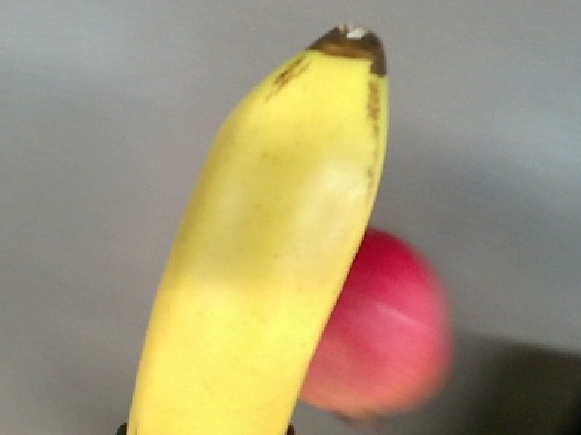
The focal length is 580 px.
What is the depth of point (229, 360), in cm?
11.0
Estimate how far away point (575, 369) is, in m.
0.28
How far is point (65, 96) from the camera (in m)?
0.26
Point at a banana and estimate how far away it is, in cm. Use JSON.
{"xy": [272, 227], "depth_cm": 10.3}
